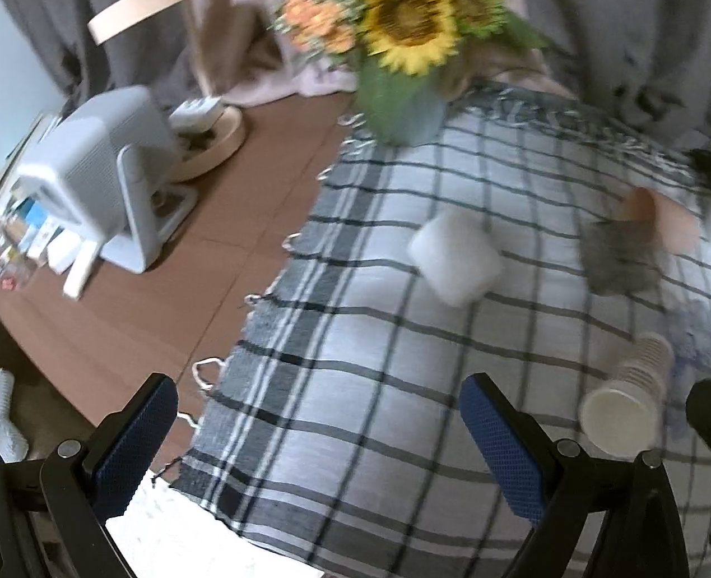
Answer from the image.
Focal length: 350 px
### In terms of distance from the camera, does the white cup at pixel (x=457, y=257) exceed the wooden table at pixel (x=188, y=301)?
no

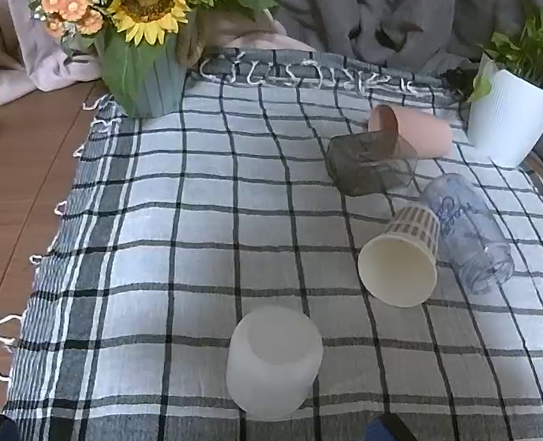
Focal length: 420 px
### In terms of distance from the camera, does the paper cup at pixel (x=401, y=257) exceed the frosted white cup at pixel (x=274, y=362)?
yes

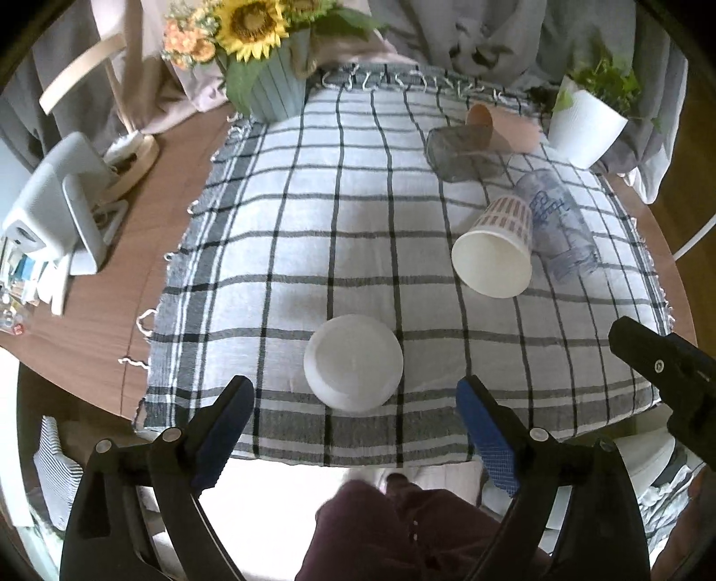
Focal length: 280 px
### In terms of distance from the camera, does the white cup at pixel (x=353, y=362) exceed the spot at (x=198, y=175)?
no

